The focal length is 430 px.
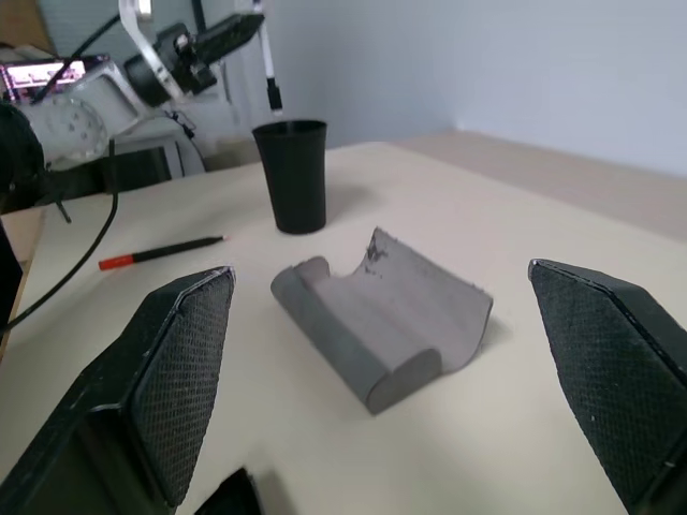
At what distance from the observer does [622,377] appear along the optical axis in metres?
0.068

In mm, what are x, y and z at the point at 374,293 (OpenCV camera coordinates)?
(28, 34, 367)

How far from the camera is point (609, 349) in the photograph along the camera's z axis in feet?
0.235

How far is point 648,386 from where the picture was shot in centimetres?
6.3

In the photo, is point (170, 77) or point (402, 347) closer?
point (402, 347)

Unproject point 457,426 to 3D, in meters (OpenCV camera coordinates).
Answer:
(0.066, 0.098, 0.240)

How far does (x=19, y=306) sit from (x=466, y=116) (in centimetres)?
79.5

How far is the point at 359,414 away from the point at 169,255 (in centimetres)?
29.6

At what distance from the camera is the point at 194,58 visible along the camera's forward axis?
1.316 ft

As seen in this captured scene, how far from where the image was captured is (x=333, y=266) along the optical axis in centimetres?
41.5

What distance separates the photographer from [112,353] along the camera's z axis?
0.063 metres

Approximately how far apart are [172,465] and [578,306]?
77 mm

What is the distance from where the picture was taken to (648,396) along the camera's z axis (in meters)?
0.062

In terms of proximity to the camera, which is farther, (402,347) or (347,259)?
(347,259)

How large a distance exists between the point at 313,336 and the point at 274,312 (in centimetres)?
6.6

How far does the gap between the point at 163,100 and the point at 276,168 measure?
0.126 metres

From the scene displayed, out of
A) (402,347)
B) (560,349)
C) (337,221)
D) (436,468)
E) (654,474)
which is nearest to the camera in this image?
(654,474)

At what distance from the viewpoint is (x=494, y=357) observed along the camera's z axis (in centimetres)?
28.6

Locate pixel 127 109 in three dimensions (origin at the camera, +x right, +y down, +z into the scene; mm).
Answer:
(-203, -137, 397)

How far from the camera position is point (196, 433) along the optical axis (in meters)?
0.074

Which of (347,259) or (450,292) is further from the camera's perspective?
(347,259)

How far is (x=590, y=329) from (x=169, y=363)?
0.073 metres

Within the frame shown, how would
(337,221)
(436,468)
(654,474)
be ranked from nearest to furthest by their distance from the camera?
(654,474), (436,468), (337,221)
